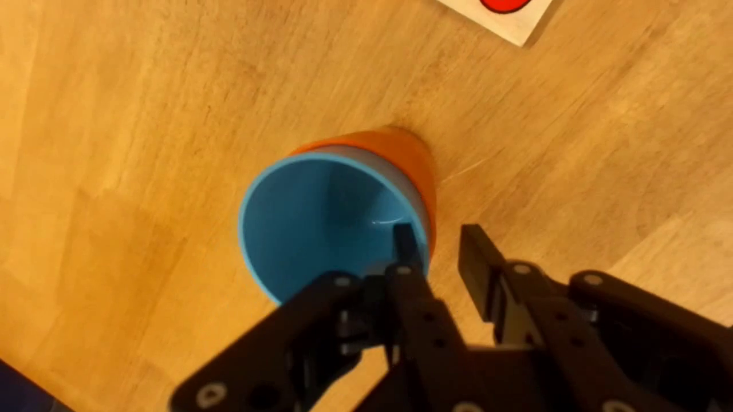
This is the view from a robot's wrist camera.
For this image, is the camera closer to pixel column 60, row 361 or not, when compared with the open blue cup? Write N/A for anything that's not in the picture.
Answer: No.
